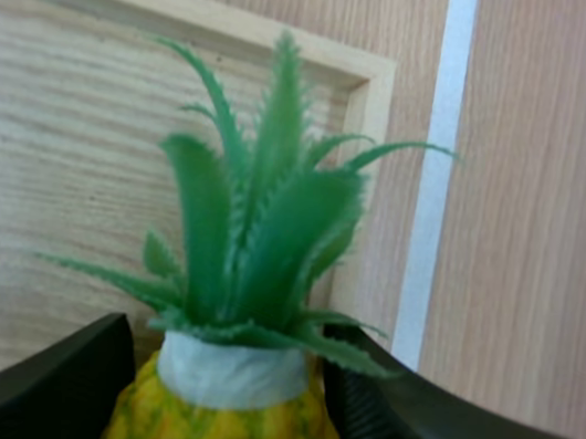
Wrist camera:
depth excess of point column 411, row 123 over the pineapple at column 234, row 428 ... 78 millimetres
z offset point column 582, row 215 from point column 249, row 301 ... 98 millimetres
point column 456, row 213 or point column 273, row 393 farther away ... Point column 456, row 213
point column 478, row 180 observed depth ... 167 millimetres
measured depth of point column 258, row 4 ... 142 millimetres
